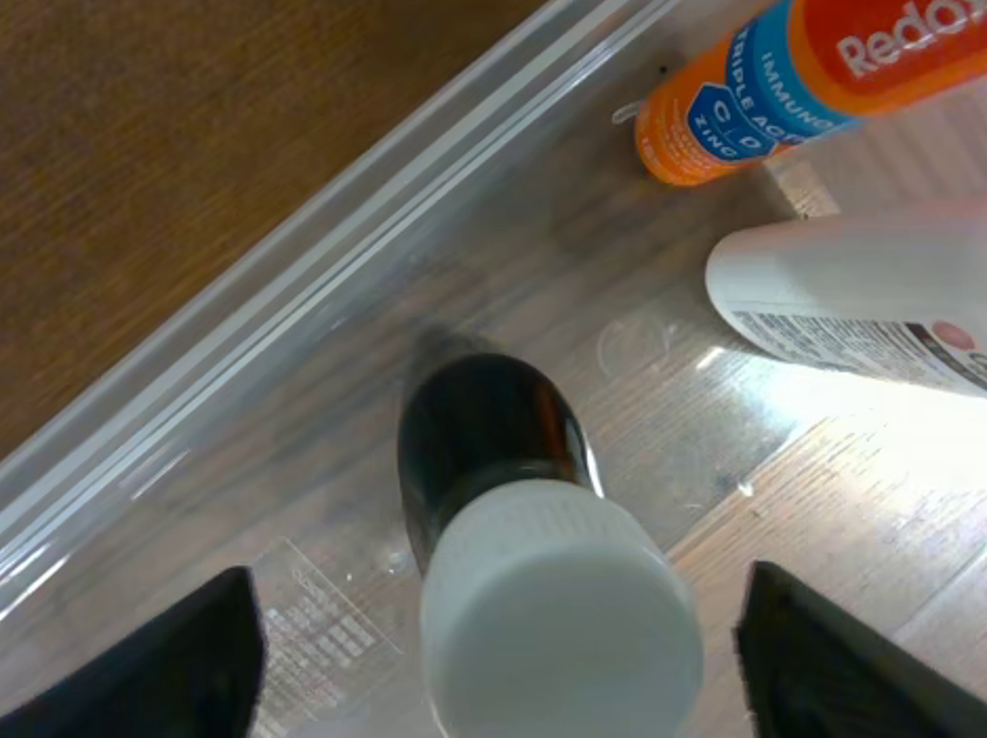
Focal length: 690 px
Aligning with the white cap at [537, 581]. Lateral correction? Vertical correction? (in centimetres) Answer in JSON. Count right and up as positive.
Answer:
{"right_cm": 0.4, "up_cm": 1.8}
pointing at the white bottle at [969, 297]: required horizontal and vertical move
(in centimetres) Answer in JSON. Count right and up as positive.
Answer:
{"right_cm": 7.3, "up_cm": 3.5}
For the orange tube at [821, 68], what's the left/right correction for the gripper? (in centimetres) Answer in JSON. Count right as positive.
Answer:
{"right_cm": 5.2}
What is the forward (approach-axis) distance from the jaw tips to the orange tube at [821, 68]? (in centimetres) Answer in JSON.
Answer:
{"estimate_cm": 5.1}
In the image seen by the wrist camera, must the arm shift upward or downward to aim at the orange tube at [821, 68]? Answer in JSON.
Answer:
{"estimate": "up"}
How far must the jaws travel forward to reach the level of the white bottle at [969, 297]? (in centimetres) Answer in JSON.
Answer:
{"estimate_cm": 2.9}
